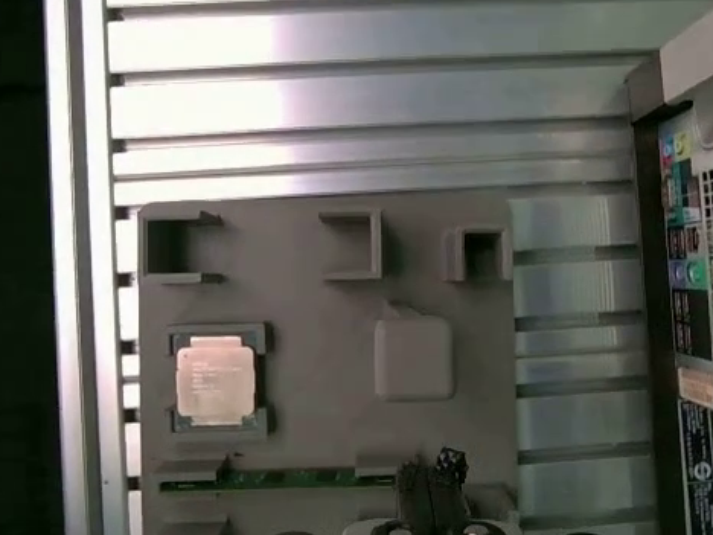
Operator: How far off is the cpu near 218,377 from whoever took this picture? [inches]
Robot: 13.4 in
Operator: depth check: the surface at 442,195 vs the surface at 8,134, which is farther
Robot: the surface at 8,134
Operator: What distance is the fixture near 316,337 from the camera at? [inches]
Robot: 14.0 in
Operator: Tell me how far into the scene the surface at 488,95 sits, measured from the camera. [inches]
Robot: 14.2 in
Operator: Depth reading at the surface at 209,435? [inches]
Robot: 13.5 in
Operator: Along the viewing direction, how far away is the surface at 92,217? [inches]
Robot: 14.4 in
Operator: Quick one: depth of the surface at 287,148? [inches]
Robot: 14.3 in
